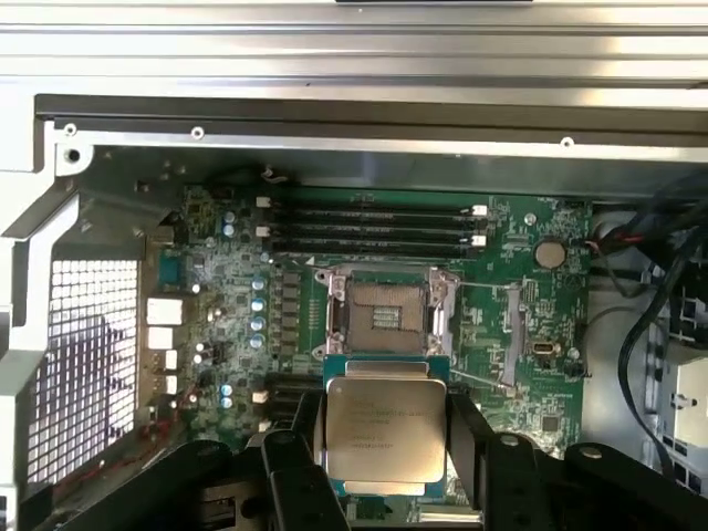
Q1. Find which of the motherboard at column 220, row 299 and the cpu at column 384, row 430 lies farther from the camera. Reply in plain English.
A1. The motherboard is more distant.

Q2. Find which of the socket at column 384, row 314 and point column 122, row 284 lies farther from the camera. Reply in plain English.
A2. The socket at column 384, row 314 is more distant.

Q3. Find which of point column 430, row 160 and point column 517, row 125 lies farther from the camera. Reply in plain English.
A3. Point column 430, row 160 is more distant.

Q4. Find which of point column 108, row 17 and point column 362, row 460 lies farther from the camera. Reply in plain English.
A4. Point column 108, row 17 is more distant.

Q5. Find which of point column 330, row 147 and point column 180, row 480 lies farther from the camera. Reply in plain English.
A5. Point column 330, row 147 is more distant.

